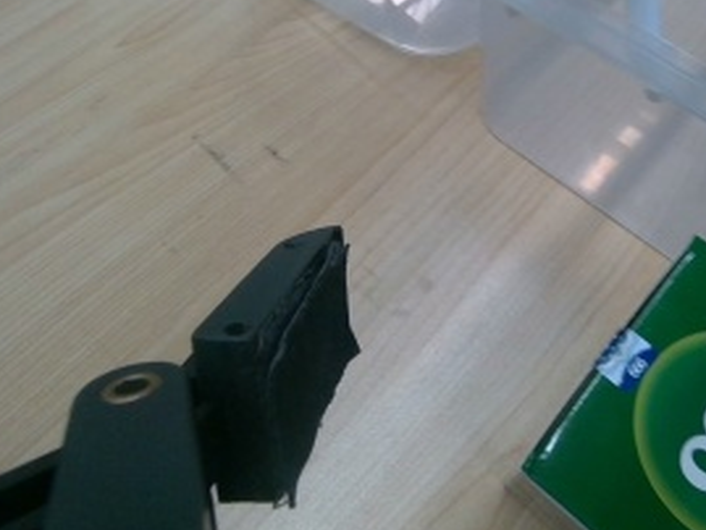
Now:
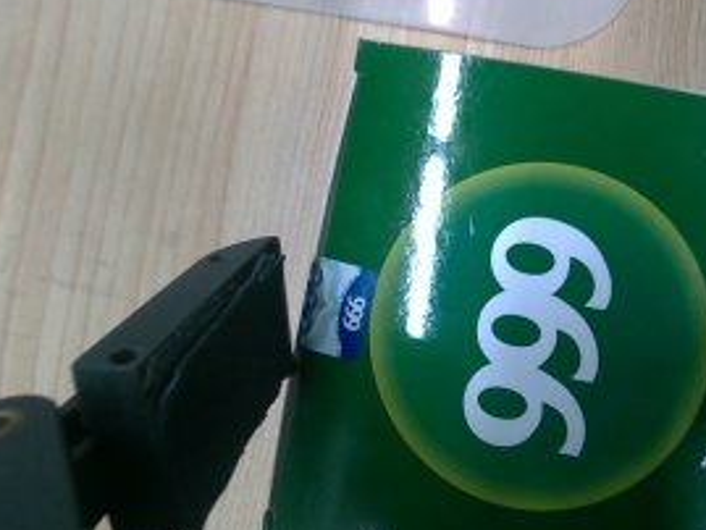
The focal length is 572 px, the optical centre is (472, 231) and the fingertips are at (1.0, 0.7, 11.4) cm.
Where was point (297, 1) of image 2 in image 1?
[584, 193]
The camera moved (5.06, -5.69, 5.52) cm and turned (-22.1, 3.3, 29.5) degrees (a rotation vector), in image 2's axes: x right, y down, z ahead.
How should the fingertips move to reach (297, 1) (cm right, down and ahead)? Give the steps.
Match in image 1: (584, 193)
Lens distortion: small
Without the rotation = (584, 193) rotated by (22.1, -3.3, -29.5) degrees = (465, -85)
Parallax in x = 465 - 297 = 168 px
Pixels from centre = 465 - 472 = -7 px
Depth = (focal length · move right - pixels from centre · move ahead) / parallax = (572 · 5.06 - (-7) · 5.52) / 168 = (2894.32 - (-38.64)) / 168 = 2932.96 / 168 = 17.5 cm
Right of the camera = (x - centre x) · depth / focal length = (297 - 472) · 17.5 / 572 = -5.4 cm
Down from the camera = (y - centre y) · depth / focal length = (1 - 231) · 17.5 / 572 = -7.0 cm
From the fingertips = (right, down, depth) - fingertips = (-5.4, -7.0, 17.5) - (1.0, 0.7, 11.4) = (-6.4, -7.7, 6.1) cm
Would the fingertips close on that exact spot? no
